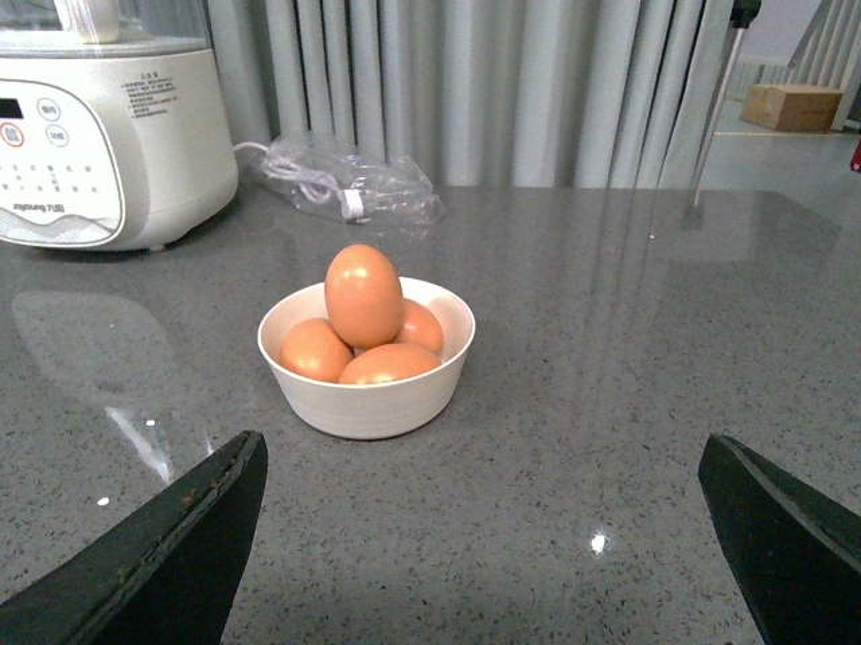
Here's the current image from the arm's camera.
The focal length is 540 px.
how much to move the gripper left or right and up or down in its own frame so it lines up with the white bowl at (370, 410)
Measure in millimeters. left 38 / down 96
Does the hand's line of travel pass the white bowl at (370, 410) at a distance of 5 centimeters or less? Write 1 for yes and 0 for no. 0
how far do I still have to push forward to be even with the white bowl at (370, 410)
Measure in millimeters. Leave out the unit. 132
